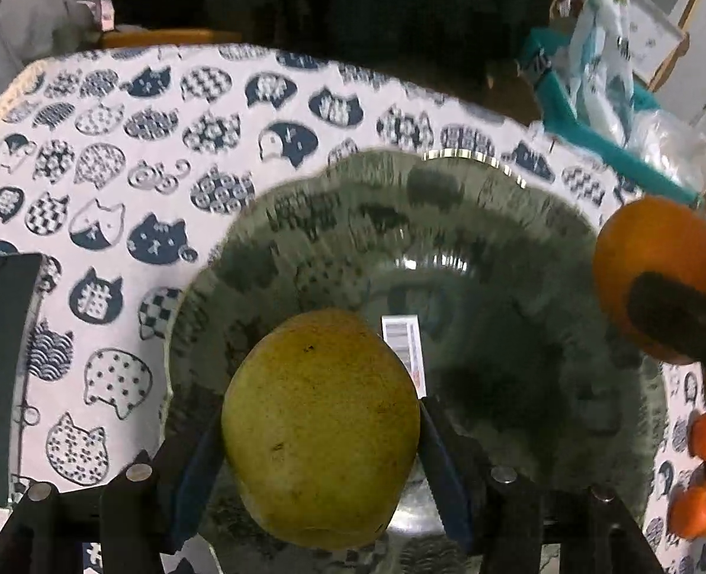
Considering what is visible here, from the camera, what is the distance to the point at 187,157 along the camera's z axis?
0.215 meters

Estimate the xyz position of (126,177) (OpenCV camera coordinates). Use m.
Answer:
(-0.151, -0.077, 0.204)

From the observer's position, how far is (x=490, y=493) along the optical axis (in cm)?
7.0

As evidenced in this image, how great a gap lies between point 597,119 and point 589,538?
549mm

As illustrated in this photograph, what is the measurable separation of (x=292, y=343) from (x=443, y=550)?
5.65 inches

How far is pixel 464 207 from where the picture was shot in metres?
0.230

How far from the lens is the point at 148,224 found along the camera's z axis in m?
0.198

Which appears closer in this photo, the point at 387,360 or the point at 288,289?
the point at 387,360

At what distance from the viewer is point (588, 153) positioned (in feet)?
1.221

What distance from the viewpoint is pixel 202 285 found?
0.155 meters

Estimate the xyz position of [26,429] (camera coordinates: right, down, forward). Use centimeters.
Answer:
(-18.1, 7.8, 12.9)

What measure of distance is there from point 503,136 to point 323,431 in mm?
256

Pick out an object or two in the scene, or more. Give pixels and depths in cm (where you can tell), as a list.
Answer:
- wide glass plate (488, 215)
- yellow-green pear (322, 429): 8.3 cm
- barcode sticker (402, 346)

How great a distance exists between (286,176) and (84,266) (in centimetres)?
14.1

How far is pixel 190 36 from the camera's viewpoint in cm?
50.0

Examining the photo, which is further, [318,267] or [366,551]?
[318,267]

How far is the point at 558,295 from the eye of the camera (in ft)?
0.665

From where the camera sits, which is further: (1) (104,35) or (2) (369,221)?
(1) (104,35)
